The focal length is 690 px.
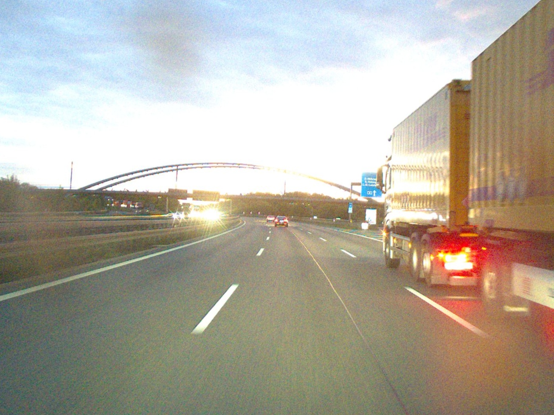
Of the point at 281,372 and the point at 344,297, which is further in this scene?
the point at 344,297

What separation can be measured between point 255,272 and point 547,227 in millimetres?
11661

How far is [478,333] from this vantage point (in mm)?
8851

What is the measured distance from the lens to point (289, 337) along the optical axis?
28.2ft

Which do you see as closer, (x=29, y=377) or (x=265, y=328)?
(x=29, y=377)

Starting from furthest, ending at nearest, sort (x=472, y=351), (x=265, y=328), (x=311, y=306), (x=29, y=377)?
1. (x=311, y=306)
2. (x=265, y=328)
3. (x=472, y=351)
4. (x=29, y=377)

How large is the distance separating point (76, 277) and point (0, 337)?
799 cm

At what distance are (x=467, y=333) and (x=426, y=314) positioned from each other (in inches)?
69.4

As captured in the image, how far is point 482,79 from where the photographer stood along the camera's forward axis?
38.0ft

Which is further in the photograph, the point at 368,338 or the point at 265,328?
the point at 265,328

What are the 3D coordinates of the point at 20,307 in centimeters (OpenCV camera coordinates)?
(-412, 154, 1126)

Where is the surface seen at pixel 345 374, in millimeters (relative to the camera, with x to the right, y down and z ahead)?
(675, 1554, 6666)

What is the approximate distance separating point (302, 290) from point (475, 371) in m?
7.59

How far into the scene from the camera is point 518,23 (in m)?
8.86

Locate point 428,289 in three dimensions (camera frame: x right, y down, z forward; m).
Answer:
(3.19, 1.66, 14.28)

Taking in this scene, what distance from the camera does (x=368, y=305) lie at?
11670mm

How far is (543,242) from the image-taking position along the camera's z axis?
8.43 metres

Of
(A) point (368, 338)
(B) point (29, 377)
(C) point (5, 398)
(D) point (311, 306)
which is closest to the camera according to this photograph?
(C) point (5, 398)

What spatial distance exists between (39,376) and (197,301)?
5929 millimetres

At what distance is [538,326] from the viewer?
8.41m

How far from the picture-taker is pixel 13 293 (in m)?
13.1

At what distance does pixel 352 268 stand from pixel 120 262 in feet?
24.1

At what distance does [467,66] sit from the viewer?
38.1 ft
